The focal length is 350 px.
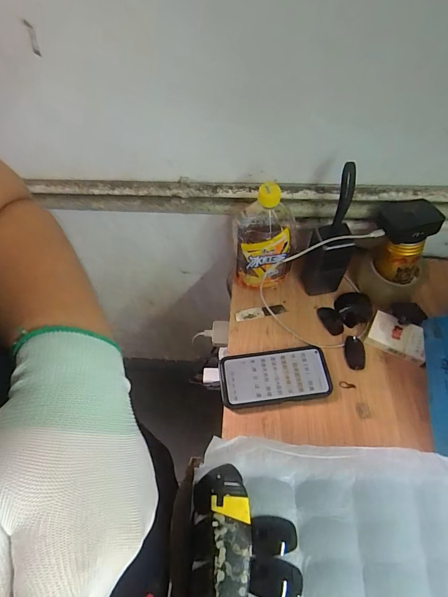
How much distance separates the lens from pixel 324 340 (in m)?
0.58

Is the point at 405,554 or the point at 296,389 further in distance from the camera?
the point at 296,389

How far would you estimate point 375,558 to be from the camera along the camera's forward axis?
32.8 centimetres

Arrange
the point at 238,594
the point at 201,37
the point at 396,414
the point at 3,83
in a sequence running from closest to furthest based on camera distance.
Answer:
the point at 238,594, the point at 201,37, the point at 3,83, the point at 396,414

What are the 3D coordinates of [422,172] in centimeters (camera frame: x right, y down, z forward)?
(31.5, -19.9, 56.1)

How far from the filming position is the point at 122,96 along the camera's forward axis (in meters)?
0.46

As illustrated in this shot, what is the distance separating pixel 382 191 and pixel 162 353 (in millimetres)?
906

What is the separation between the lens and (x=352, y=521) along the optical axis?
1.132 ft

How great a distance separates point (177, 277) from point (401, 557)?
0.63 metres

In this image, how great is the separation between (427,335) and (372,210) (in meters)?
0.21

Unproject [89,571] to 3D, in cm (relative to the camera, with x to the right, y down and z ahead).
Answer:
(-5.0, 10.2, 12.8)

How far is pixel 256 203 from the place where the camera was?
545 millimetres

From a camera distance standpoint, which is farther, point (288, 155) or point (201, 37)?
point (288, 155)

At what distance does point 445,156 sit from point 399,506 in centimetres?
48.7

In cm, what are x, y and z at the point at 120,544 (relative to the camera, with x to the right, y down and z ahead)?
(-4.2, 10.0, 14.1)

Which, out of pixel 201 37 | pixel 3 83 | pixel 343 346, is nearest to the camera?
pixel 201 37

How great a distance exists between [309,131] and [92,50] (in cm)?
28.0

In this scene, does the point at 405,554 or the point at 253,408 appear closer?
the point at 405,554

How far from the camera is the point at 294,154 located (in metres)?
0.52

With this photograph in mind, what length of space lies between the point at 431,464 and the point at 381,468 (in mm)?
47

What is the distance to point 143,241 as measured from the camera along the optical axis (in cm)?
69.7

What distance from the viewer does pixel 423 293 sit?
61.4 cm

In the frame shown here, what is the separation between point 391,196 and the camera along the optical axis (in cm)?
54.8
